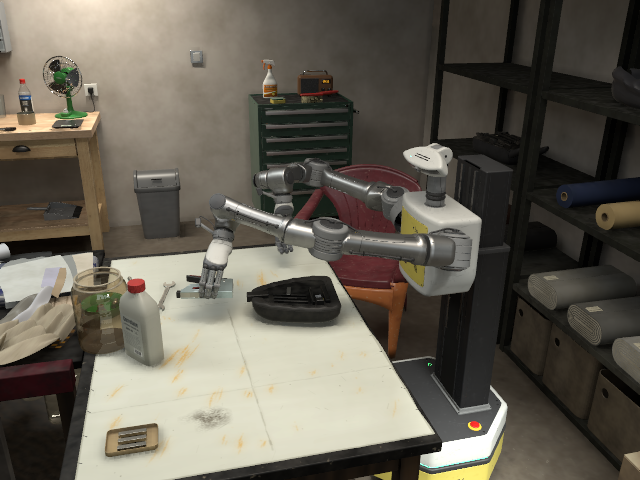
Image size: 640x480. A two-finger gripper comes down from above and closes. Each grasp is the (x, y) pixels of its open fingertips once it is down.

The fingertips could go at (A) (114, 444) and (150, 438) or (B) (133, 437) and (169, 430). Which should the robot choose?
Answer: A

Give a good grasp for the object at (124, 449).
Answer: [[112, 446], [153, 438]]

